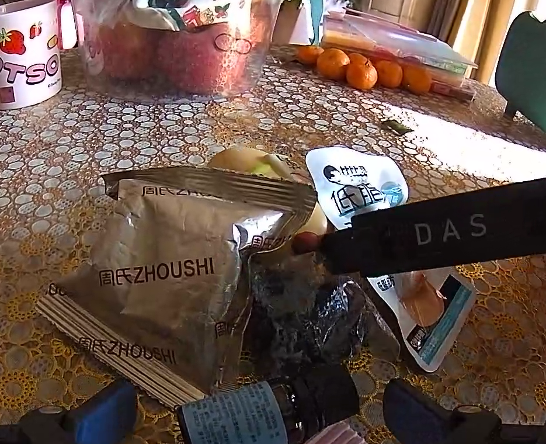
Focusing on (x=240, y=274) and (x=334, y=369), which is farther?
(x=240, y=274)

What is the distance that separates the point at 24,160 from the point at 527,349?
34.1 cm

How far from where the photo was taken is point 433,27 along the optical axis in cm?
150.4

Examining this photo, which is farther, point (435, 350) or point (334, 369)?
point (435, 350)

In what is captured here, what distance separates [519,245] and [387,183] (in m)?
0.115

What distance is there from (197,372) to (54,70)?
33.5 centimetres

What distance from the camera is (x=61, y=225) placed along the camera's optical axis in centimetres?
22.7

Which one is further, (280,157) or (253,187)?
(280,157)

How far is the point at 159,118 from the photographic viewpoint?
0.344 m

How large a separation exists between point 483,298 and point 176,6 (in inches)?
12.44

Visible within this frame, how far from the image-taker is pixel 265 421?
128mm

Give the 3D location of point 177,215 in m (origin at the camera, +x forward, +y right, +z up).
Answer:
(0.169, -0.037, 0.003)

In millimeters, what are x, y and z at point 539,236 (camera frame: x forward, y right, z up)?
(108, 76, -2)

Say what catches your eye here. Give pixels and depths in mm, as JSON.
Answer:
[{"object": "silver ZHOUSHI packet", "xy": [172, 276], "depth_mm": 161}, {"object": "small brown bottle", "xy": [265, 425], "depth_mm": 128}, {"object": "plastic-covered fruit bowl", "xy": [185, 31], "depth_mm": 342}, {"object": "strawberry mug", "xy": [20, 57], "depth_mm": 320}, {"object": "dark crinkled wrapper", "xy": [312, 317], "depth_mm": 169}]

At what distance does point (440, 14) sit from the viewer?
1.457m

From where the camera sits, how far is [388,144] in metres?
0.360

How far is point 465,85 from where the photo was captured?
1.689 ft

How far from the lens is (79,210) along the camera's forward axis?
0.784 ft
